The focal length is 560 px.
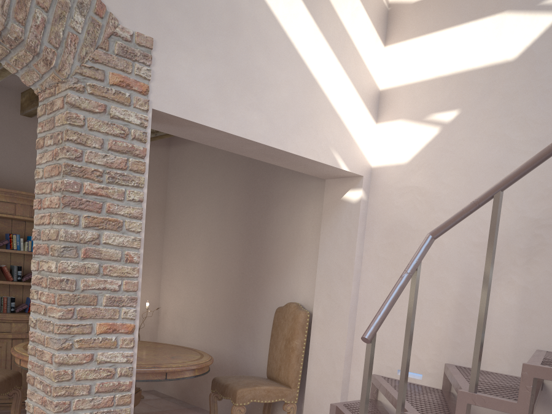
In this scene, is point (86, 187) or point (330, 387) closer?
point (86, 187)

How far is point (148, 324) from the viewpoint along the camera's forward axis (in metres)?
6.28

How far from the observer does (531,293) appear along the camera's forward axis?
10.9ft

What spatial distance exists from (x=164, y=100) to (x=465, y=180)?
1981 millimetres

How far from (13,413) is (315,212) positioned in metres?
2.88

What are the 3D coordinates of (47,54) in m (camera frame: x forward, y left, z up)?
(2.80, 1.04, 0.66)

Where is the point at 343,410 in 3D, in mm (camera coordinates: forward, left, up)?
(3538, -454, -1336)

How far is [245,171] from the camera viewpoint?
556cm

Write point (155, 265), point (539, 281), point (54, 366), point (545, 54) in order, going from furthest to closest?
point (155, 265), point (545, 54), point (539, 281), point (54, 366)

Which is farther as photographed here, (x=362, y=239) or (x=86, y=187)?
(x=362, y=239)

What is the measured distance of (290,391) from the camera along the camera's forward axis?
4.36 meters

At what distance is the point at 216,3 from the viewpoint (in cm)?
349

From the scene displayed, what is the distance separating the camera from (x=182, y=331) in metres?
5.99

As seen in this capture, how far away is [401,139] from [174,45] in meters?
1.79

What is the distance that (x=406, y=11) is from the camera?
14.6 ft

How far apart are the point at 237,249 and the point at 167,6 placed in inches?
104

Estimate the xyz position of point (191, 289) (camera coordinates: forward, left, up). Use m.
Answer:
(5.96, 0.90, -0.86)

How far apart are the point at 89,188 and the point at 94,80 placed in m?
0.51

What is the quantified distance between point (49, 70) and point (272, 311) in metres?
2.80

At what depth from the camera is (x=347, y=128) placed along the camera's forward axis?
4240mm

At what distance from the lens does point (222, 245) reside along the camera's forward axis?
18.6 feet

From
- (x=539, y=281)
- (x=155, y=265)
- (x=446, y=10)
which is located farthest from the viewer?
(x=155, y=265)

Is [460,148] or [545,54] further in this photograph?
[460,148]
